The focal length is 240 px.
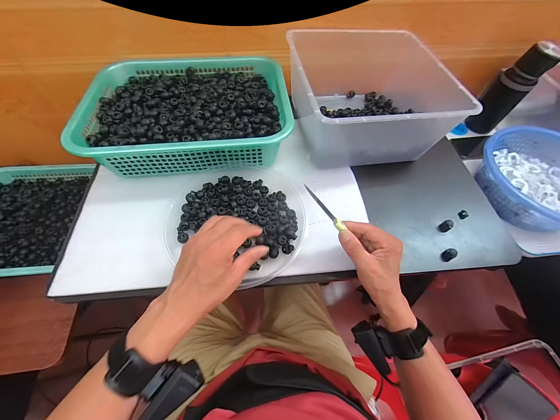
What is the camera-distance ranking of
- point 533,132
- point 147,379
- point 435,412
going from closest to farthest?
point 147,379
point 435,412
point 533,132

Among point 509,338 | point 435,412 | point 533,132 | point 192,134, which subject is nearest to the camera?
point 435,412

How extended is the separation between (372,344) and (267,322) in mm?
289

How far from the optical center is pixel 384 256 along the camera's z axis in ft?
1.08

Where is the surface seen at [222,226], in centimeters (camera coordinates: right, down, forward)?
(-7.3, 2.0, 30.1)

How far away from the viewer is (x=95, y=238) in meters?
0.41

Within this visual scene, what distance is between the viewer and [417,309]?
1.27 m

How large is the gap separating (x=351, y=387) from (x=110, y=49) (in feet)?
2.89

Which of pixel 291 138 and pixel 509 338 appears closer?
pixel 291 138

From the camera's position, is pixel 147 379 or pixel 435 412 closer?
pixel 147 379

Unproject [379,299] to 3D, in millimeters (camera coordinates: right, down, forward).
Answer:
(141, 126, 336)

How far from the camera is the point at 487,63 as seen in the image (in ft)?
2.10

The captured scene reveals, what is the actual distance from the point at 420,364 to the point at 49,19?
0.91m

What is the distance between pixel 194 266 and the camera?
267 millimetres

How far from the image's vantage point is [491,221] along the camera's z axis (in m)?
0.45

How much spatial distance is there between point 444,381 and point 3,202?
98.4cm

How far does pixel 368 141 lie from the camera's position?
0.44 metres

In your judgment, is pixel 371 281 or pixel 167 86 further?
pixel 167 86

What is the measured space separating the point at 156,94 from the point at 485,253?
0.71 metres

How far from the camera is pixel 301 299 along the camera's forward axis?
533mm

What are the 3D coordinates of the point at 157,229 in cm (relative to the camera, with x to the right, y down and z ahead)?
(-23.3, 3.6, 44.9)

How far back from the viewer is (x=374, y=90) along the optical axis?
626 millimetres

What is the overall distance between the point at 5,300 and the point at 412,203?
3.070 ft
